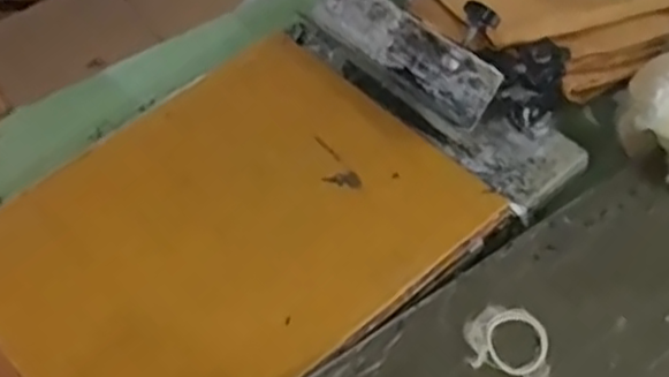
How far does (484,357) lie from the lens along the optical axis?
58.5cm

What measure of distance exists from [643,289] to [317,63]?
0.424 metres

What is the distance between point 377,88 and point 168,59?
28.1 cm

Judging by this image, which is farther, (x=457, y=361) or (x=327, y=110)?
(x=327, y=110)

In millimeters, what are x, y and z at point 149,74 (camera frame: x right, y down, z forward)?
(-216, -134, 933)

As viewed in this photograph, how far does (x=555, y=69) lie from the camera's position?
648mm

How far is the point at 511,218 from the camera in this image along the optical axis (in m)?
0.674

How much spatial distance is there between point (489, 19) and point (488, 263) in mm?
215

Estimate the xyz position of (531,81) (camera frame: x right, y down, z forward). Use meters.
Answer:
(0.172, -0.094, 0.655)

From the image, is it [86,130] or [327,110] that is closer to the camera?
[327,110]

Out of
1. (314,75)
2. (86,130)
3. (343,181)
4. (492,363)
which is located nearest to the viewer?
(492,363)

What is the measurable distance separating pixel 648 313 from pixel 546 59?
0.231m

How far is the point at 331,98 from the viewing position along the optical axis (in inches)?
31.88

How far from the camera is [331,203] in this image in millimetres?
715

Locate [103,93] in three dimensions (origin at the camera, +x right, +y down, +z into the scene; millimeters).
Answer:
(-263, -108, 916)

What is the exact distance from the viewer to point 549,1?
0.760m

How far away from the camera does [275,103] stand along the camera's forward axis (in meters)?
0.803

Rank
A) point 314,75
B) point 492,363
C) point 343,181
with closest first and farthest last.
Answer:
point 492,363 < point 343,181 < point 314,75

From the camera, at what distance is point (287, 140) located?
0.763 m

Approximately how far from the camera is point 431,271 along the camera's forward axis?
65.2 cm

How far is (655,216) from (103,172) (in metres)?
0.531

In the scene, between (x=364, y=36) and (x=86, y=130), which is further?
(x=86, y=130)

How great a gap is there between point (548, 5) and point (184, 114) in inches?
15.23
